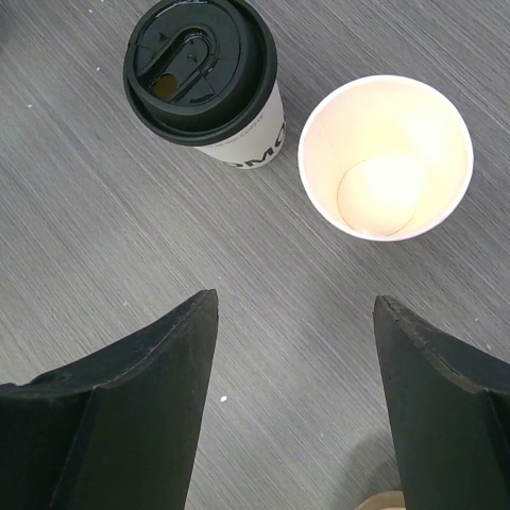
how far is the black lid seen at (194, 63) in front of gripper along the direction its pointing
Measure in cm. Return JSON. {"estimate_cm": 14.1}
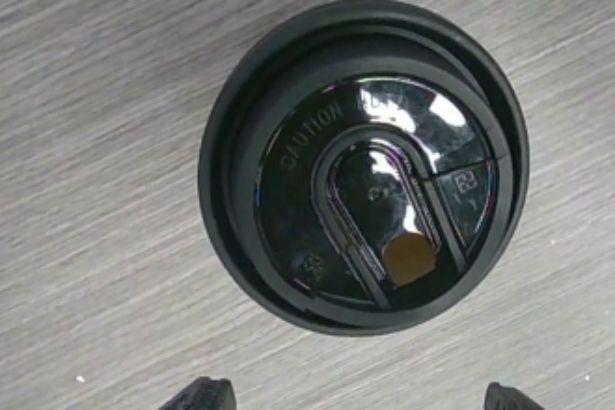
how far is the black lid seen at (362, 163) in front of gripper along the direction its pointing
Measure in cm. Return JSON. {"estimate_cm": 6.0}
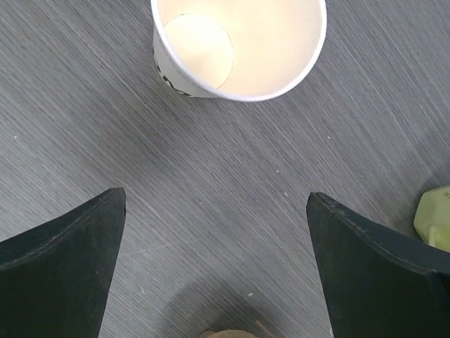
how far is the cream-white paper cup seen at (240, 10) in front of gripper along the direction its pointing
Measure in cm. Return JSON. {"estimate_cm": 14.5}
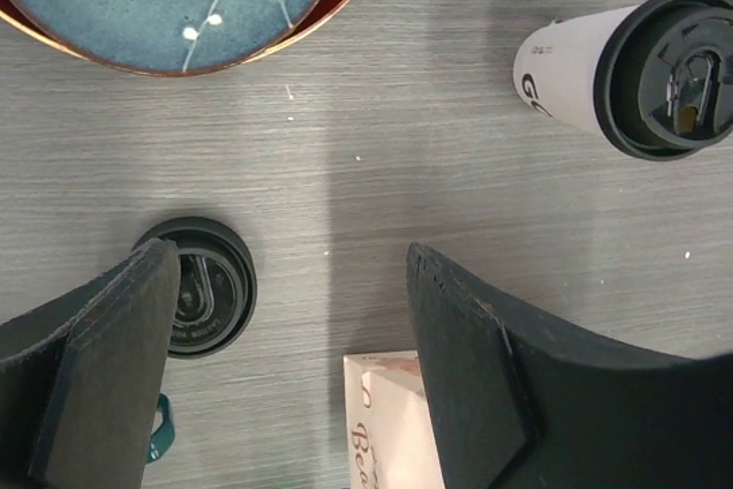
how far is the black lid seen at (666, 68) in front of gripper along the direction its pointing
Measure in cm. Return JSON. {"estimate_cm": 12.8}
